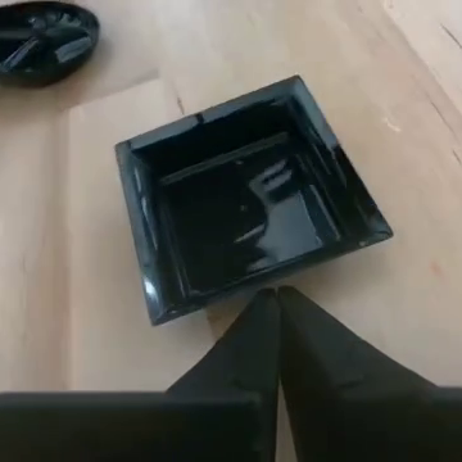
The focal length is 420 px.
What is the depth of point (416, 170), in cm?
12.4
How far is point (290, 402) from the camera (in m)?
0.088
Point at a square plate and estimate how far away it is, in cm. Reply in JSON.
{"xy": [244, 199], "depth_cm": 12.7}
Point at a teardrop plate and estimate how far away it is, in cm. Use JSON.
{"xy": [1, 46], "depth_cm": 17.0}
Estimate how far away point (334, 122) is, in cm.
13.9
